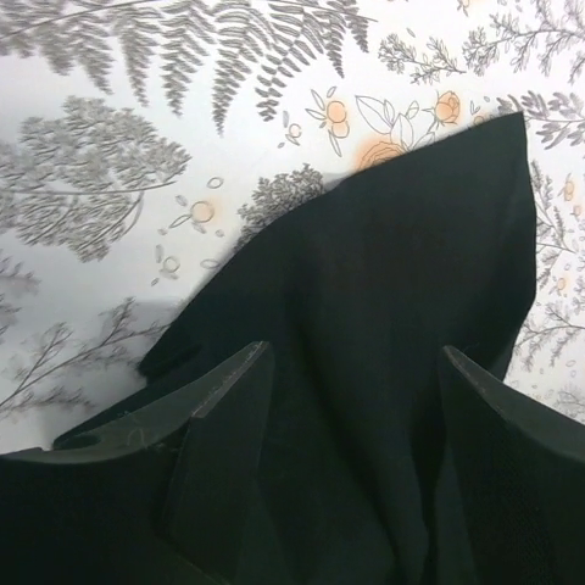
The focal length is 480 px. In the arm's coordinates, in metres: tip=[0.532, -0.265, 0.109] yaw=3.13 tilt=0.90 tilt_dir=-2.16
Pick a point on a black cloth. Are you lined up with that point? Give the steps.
Black cloth: pixel (407, 262)
Going straight down, the gripper lands at: (251, 312)
Gap right in the image ≈ 0.090 m
Gap up in the image ≈ 0.018 m
Image right, in the arm's axes = (cos(yaw), sin(yaw)) = (cos(3.13), sin(3.13)) = (-1.000, 0.012)
Image up, in the arm's axes = (-sin(yaw), cos(yaw)) = (-0.012, -1.000)
Move = gap right × image right + gap up × image up = 0.090 × (-1.000, 0.012) + 0.018 × (-0.012, -1.000) = (-0.090, -0.017) m
New position = tip + move = (0.532, -0.265) + (-0.090, -0.017) = (0.442, -0.282) m
Length of the move = √((-0.090)² + (-0.017)²) = 0.092 m
Lined up (within 0.02 m)? 0.092 ≥ 0.02, so no
